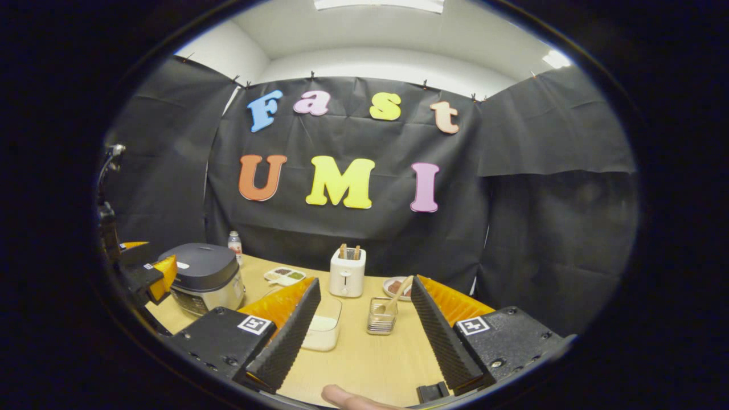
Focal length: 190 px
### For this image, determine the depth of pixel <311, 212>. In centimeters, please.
Roughly 92.9 centimeters

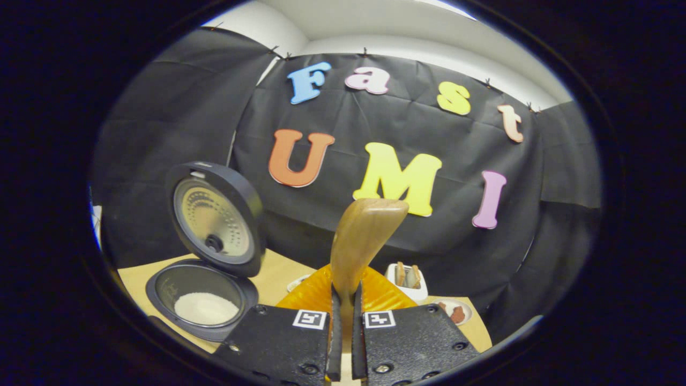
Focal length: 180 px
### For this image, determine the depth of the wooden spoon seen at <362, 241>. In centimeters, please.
Roughly 8.2 centimeters

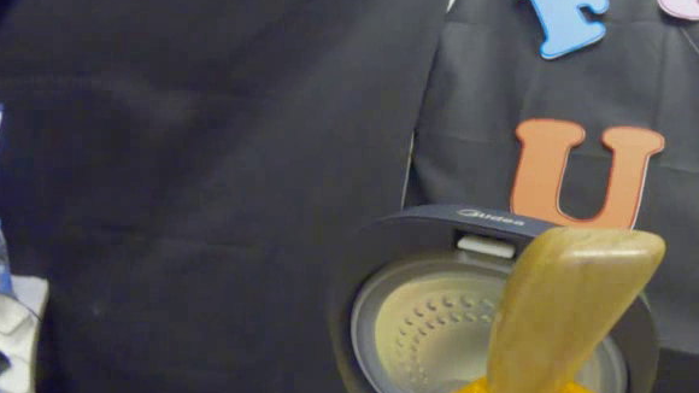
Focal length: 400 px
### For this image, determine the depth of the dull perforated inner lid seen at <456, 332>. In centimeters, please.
Roughly 19.4 centimeters

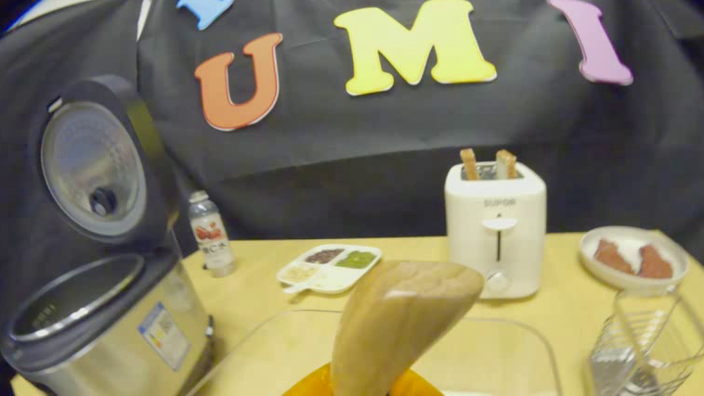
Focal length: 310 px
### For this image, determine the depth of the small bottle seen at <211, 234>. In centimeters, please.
Roughly 52.9 centimeters

